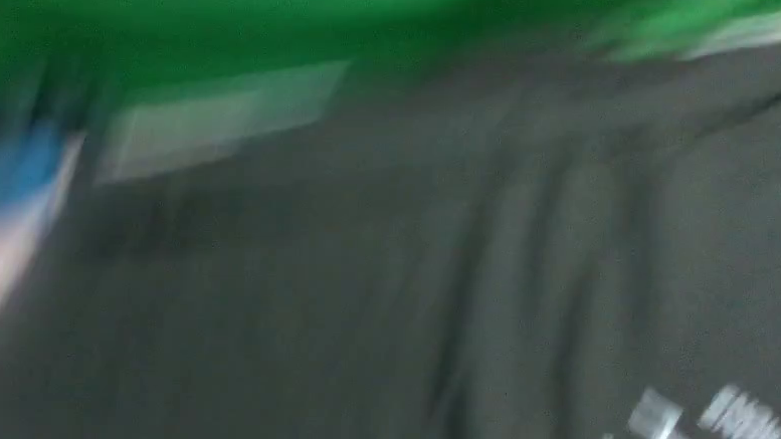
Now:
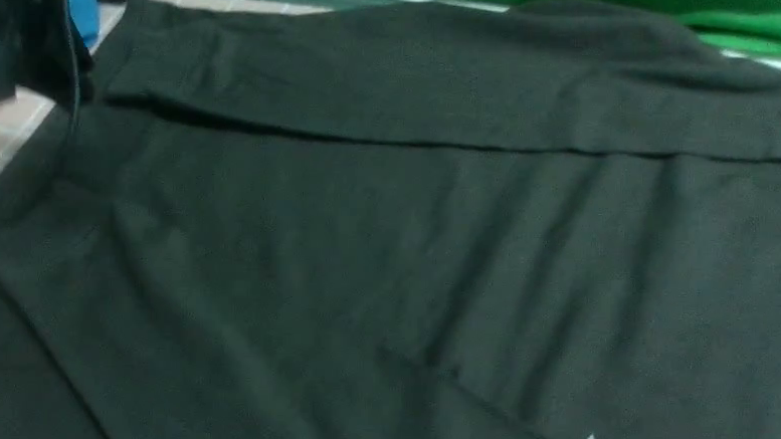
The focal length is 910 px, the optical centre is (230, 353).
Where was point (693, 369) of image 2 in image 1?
[738, 310]
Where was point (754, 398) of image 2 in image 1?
out of view
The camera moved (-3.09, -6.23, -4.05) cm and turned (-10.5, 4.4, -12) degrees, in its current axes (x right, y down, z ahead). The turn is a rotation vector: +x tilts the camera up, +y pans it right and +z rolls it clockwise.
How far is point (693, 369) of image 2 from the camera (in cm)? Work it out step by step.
Match in image 1: (738, 310)
Lens distortion: small
With the camera's turn undone = (738, 310) rotated by (10.5, -4.4, 12) degrees = (672, 244)
Shift in y = 244 - 369 = -125 px
Pixels from centre = 244 - 353 = -109 px
Depth = (focal length * move down - pixels from centre * move ahead) / shift = (910 * (-6.23) - (-109) * (-4.05)) / (-125) = (-5669.3 - 441.45) / (-125) = -6110.75 / (-125) = 48.9 cm
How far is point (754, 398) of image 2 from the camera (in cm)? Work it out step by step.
Match in image 1: out of view, so can't triangulate
Estimated depth ~ 47.3 cm
